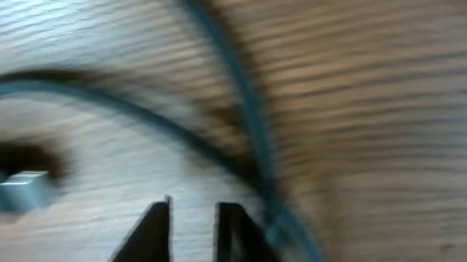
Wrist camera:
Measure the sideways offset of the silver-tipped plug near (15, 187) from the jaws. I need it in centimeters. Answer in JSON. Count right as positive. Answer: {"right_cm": -4.9}
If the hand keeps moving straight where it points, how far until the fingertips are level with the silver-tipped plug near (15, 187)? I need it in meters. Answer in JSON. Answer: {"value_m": 0.013}
